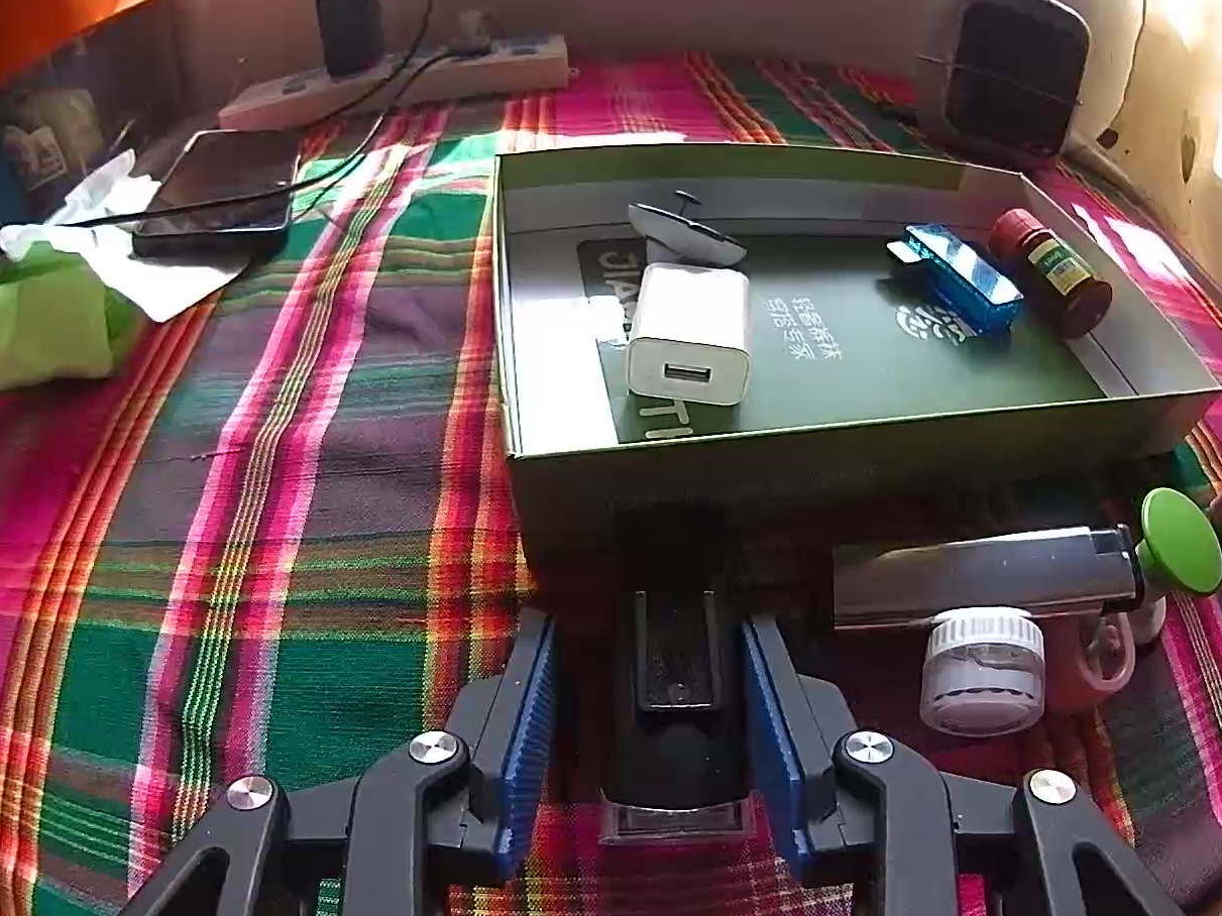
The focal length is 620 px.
[request] If the photo were a map with north at the top, would the white USB charger block at (692,314) be north of the white power strip?
[reply] no
[request] Would shoving the plaid cloth at (199,569) leftward bring it closer to the middle of the picture?
[reply] no
[request] If a radar at the camera scanned the scene, which of the white USB charger block at (692,314) or the white power strip would give the shorter echo delay?
[reply] the white USB charger block
[request] If a photographer sorted just the white USB charger block at (692,314) and the white power strip into near and far layers, would the white power strip go in the foreground or the background?
[reply] the background
